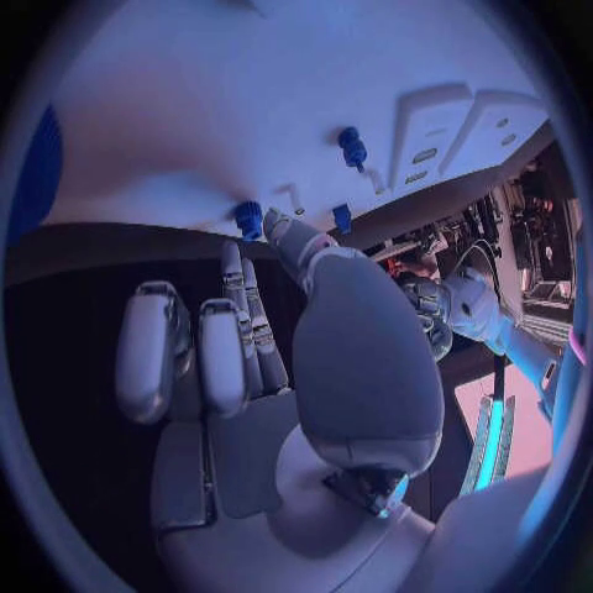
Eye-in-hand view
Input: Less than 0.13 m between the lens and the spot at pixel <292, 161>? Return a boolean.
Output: True
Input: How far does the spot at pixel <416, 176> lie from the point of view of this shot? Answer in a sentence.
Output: The spot at pixel <416, 176> has a depth from the camera of 0.123 m.
